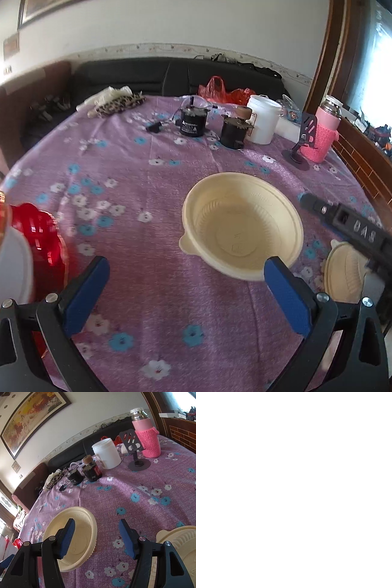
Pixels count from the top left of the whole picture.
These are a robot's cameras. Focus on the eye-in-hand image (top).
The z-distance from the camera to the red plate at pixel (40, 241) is 0.153 meters.
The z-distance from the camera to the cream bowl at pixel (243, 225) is 0.249 meters.
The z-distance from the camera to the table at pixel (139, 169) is 0.299 meters.
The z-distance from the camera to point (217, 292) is 0.180 meters.
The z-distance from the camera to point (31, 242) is 0.156 meters.
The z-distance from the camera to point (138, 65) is 1.140 meters.
